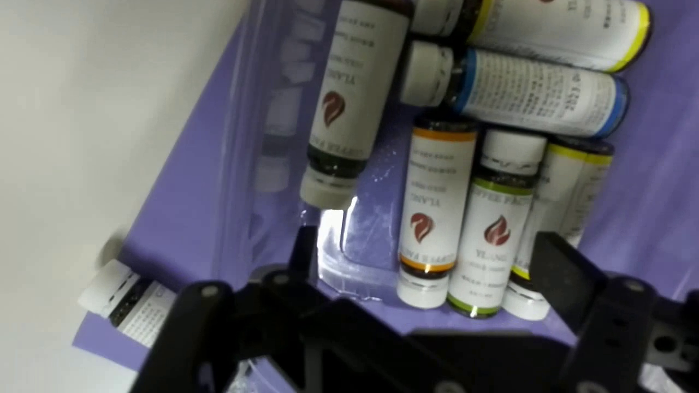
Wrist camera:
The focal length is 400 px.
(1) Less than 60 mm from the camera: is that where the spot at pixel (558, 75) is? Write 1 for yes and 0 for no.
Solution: 0
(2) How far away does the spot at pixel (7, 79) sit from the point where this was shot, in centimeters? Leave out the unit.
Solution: 15.5
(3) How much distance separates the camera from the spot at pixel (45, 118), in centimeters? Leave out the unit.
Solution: 16.1
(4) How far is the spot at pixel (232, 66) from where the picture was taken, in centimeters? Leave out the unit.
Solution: 15.7
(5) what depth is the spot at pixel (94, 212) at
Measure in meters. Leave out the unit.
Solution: 0.175
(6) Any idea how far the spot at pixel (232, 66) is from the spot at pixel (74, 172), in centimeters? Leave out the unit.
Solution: 8.2
